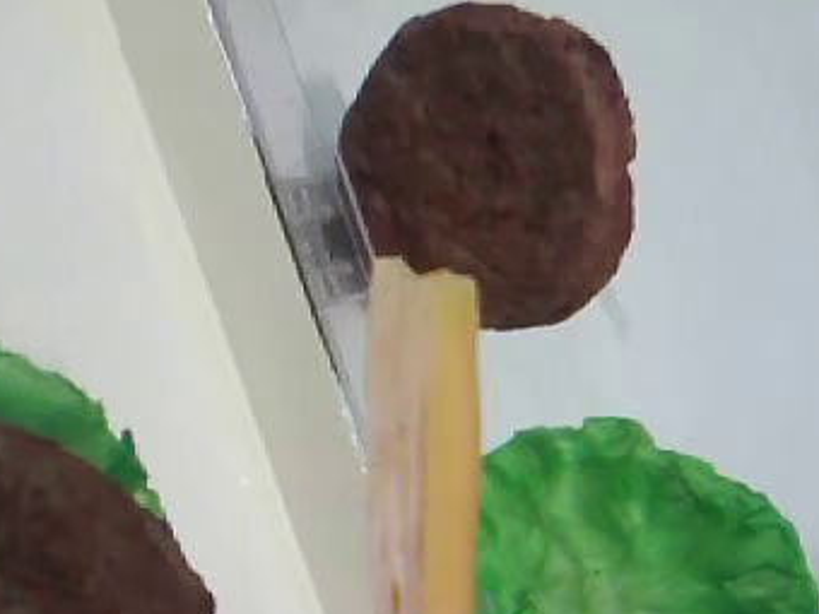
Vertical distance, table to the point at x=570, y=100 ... 0.084 meters
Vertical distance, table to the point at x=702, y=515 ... 0.078 meters
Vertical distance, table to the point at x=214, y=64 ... 0.023 meters
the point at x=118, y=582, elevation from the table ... 0.044 meters
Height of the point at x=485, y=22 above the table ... 0.069 meters
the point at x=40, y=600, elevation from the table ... 0.043 meters
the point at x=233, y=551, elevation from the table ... 0.000 meters
